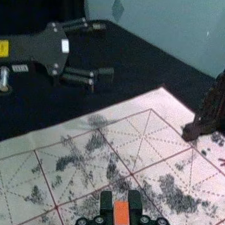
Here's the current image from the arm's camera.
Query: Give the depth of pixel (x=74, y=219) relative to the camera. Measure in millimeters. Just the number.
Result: 266
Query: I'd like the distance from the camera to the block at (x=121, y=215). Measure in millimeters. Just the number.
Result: 149
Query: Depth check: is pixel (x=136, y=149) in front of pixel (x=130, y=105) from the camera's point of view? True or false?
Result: True
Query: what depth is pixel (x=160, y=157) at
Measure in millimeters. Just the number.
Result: 332
